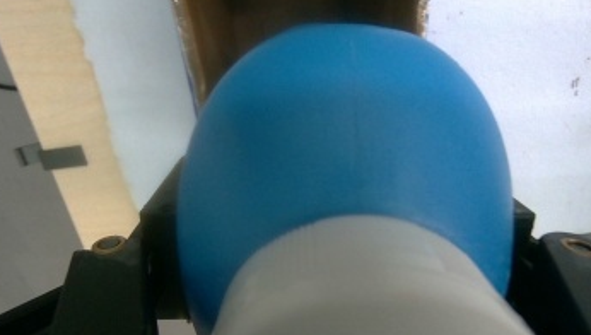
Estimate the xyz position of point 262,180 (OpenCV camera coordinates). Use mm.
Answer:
(-7, 3, 77)

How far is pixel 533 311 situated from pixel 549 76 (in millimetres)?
312

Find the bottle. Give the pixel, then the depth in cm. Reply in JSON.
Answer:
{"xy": [347, 163], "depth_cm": 7.6}

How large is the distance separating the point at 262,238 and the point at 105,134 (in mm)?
306

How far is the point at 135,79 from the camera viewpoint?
30.6 cm

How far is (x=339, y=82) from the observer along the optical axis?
3.16 inches

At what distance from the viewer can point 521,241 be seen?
0.093m

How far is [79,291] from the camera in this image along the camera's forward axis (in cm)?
6.8

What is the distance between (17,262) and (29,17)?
1.141m

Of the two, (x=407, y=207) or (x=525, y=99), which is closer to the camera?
(x=407, y=207)

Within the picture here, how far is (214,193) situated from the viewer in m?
0.081

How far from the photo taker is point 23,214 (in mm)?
1051

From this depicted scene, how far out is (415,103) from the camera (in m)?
0.080

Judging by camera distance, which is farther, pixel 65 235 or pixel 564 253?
pixel 65 235

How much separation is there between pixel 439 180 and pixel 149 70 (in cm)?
28.5

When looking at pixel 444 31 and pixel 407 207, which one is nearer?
pixel 407 207

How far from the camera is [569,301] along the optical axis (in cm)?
7.1

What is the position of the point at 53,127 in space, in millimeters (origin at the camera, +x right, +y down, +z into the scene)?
(-219, -36, 324)
